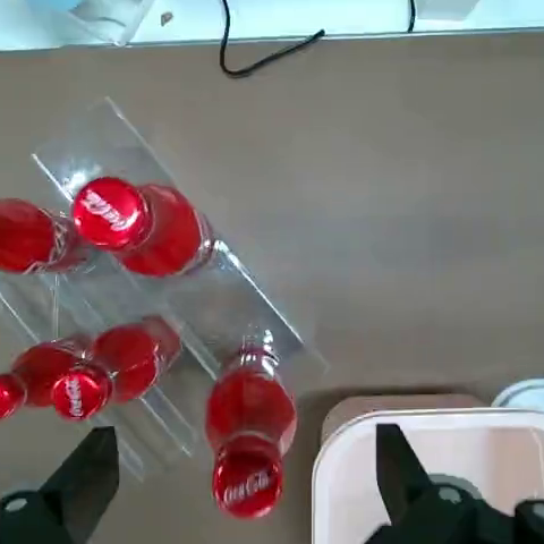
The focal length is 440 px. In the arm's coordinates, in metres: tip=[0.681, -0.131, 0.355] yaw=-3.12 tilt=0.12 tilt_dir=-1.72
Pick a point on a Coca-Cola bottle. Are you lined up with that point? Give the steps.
Coca-Cola bottle: at (128, 357)
Spot straight below the gripper: (257, 370)
Gap right in the image ≈ -0.084 m
Gap up in the image ≈ 0.002 m
Image right, in the arm's axes = (cos(yaw), sin(yaw)) = (cos(-3.12), sin(-3.12)) = (-1.000, -0.022)
Image up, in the arm's axes = (-sin(yaw), cos(yaw)) = (0.022, -1.000)
Move = gap right · image right + gap up · image up = -0.084 · (-1.000, -0.022) + 0.002 · (0.022, -1.000) = (0.084, 0.000) m
New position = tip + move = (0.681, -0.131) + (0.084, 0.000) = (0.765, -0.131) m
Length of the move = √(0.084² + 0.000²) = 0.084 m
Lined up (within 0.02 m)? 0.084 ≥ 0.02, so no
